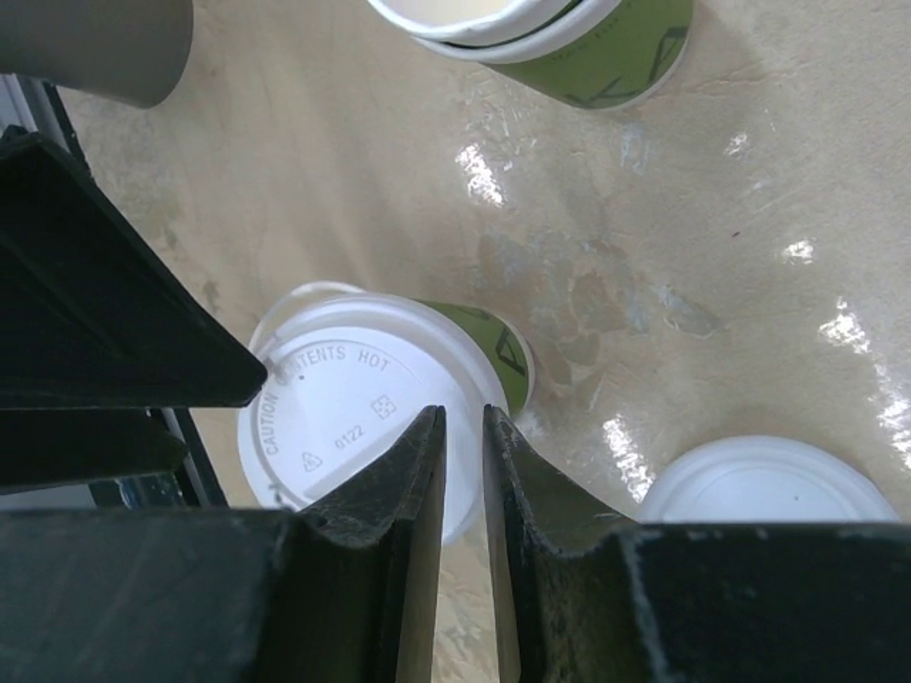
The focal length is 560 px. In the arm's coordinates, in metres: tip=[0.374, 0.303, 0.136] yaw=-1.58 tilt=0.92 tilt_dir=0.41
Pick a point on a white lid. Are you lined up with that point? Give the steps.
White lid: pixel (745, 477)
Where the gripper would land if lowered straight down: (589, 373)
Offset right in the image ~ 0.066 m
Offset up in the image ~ -0.034 m
Image right, in the arm's axes = (cos(yaw), sin(yaw)) = (cos(-1.58), sin(-1.58)) = (-0.009, -1.000)
Image up, in the arm's axes = (-sin(yaw), cos(yaw)) = (1.000, -0.009)
Move = offset right * image right + offset up * image up = 0.066 * (-0.009, -1.000) + (-0.034) * (1.000, -0.009) = (-0.035, -0.066) m
Goal = tip + move = (0.374, 0.303) + (-0.035, -0.066) = (0.339, 0.237) m
Length of the move = sqrt((-0.035)**2 + (-0.066)**2) = 0.075 m
Lined up (within 0.02 m)? 0.075 >= 0.02, so no
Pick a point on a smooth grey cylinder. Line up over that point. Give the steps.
Smooth grey cylinder: pixel (121, 50)
Where the gripper would land if lowered straight down: (589, 373)
Offset right in the image ~ -0.283 m
Offset up in the image ~ 0.189 m
Image right, in the arm's axes = (cos(yaw), sin(yaw)) = (cos(-1.58), sin(-1.58)) = (-0.009, -1.000)
Image up, in the arm's axes = (-sin(yaw), cos(yaw)) = (1.000, -0.009)
Move = offset right * image right + offset up * image up = -0.283 * (-0.009, -1.000) + 0.189 * (1.000, -0.009) = (0.192, 0.281) m
Goal = tip + move = (0.374, 0.303) + (0.192, 0.281) = (0.566, 0.584) m
Length of the move = sqrt(0.192**2 + 0.281**2) = 0.340 m
Lined up before moving (within 0.02 m)? 0.340 >= 0.02, so no
